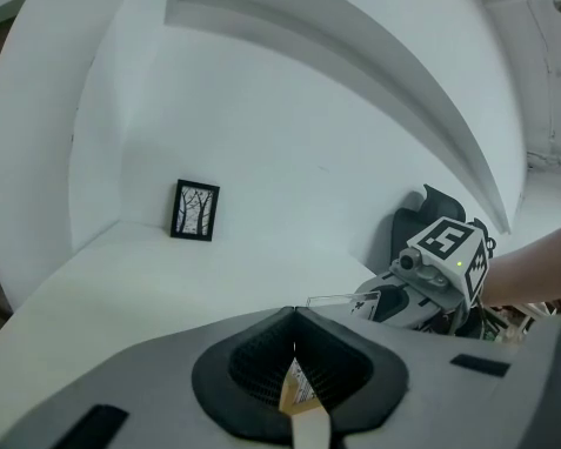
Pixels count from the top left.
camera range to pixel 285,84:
41.9 cm
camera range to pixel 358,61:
43.5 cm
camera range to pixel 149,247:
36.1 cm
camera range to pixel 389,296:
17.8 cm
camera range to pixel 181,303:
25.7 cm
